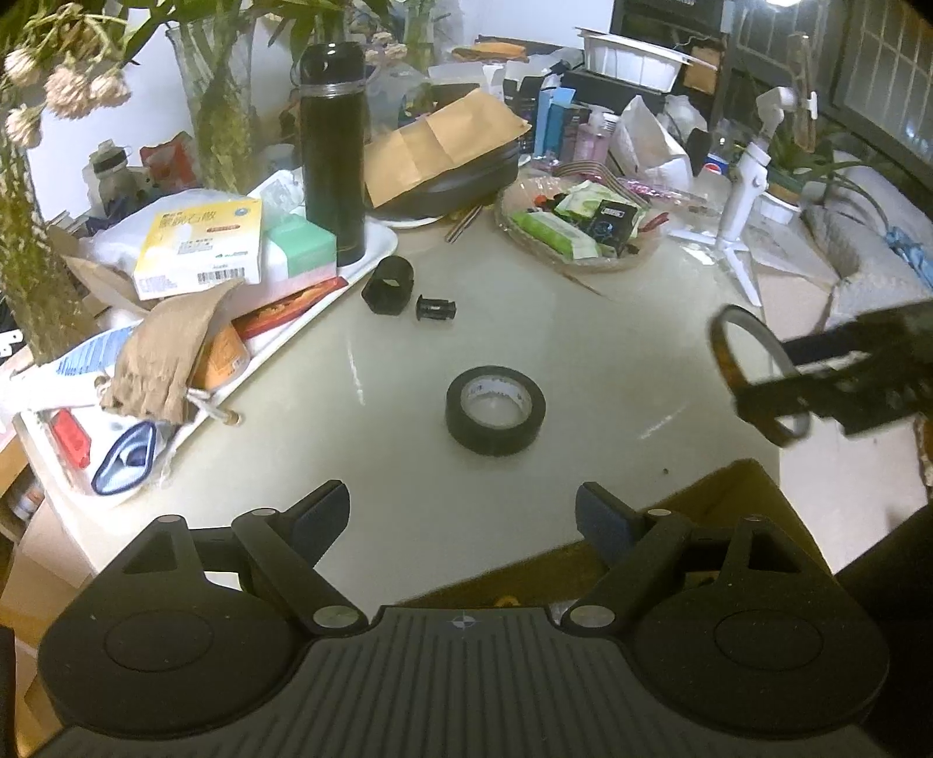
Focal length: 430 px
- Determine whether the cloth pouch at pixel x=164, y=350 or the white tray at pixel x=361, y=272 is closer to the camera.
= cloth pouch
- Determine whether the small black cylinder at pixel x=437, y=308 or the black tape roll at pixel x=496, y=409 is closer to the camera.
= black tape roll
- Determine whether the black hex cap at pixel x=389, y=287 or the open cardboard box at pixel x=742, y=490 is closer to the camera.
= open cardboard box
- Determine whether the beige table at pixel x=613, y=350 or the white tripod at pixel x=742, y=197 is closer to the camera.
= beige table
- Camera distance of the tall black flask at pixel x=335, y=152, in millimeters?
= 362
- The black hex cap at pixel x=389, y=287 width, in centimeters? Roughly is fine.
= 4
